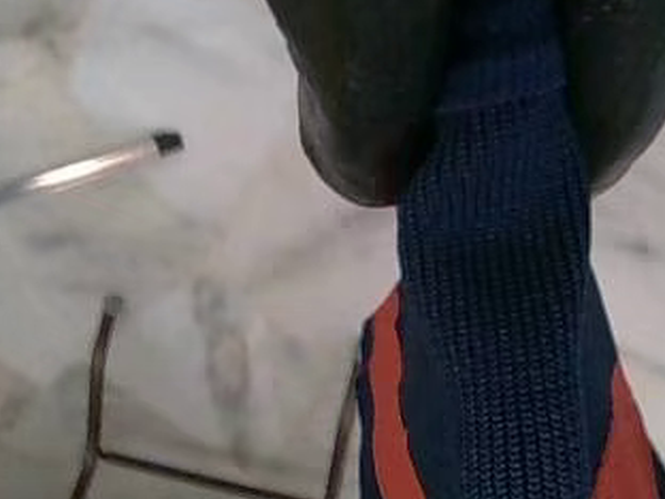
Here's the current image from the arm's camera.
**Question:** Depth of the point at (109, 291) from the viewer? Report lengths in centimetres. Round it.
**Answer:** 124

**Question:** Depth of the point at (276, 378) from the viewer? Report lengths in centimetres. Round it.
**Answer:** 123

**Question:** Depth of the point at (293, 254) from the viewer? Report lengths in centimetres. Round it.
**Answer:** 110

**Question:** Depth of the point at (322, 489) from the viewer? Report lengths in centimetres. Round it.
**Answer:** 131

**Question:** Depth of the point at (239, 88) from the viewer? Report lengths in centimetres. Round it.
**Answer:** 101

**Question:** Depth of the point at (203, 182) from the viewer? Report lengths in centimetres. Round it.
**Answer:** 109

